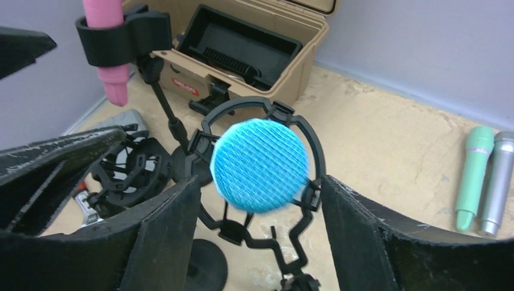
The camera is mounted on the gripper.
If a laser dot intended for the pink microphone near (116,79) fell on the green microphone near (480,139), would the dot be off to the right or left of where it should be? right
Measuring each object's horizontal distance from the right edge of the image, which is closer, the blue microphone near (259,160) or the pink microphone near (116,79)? the blue microphone
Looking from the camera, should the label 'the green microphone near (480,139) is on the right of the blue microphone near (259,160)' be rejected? no
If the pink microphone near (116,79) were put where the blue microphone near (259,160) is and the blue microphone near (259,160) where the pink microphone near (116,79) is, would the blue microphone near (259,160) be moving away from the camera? yes
